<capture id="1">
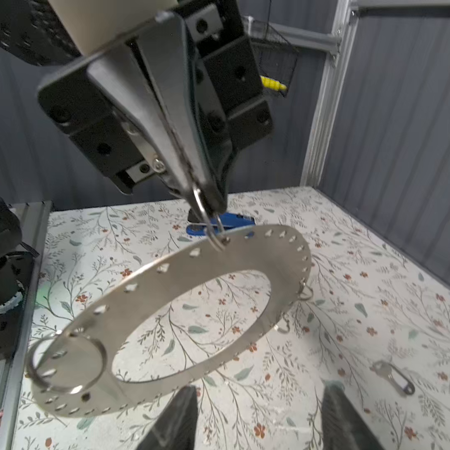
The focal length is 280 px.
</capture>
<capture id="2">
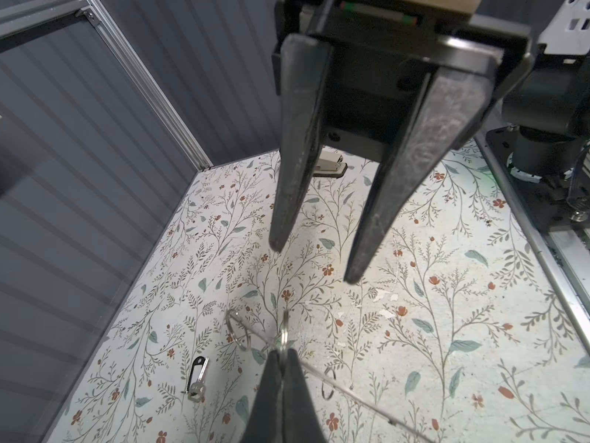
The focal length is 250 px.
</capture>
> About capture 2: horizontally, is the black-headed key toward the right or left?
Left.
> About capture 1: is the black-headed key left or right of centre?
Right.
